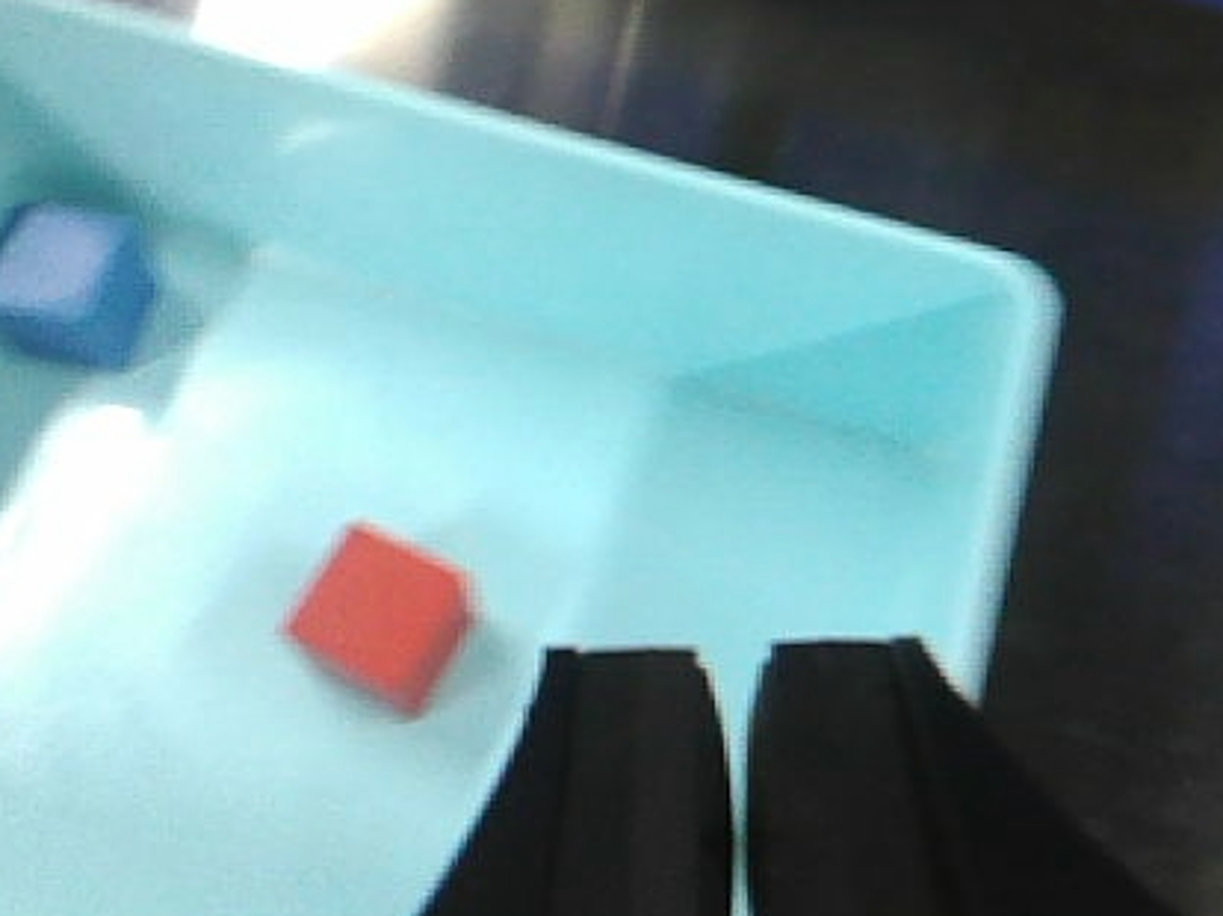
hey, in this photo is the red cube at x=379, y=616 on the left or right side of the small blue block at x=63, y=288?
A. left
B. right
B.
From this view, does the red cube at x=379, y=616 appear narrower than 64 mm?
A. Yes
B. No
A.
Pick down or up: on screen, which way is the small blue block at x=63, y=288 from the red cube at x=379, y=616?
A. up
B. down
A.
